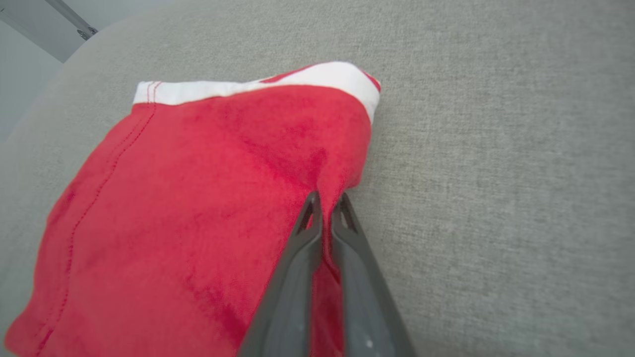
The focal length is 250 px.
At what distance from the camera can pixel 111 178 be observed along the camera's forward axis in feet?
0.534

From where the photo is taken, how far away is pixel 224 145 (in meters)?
0.145

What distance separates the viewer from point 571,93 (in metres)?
0.110

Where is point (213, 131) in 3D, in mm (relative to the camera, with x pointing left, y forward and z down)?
(64, 151, -28)

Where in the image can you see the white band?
(278,84)

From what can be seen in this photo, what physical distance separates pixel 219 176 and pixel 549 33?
201 millimetres

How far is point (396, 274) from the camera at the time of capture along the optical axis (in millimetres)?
103

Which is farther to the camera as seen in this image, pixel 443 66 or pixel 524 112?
pixel 443 66

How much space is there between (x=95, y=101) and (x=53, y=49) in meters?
1.127

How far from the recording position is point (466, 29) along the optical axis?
0.478 feet

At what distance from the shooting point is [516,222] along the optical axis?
97 millimetres

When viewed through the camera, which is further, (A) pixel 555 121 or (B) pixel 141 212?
(B) pixel 141 212

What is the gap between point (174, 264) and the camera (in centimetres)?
12.4

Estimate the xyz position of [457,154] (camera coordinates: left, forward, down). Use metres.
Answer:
(-0.067, 0.114, -0.010)

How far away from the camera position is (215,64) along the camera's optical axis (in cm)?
20.9

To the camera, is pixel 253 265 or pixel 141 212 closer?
pixel 253 265

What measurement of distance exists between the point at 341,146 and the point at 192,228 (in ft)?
0.298

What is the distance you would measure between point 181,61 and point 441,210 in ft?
0.829
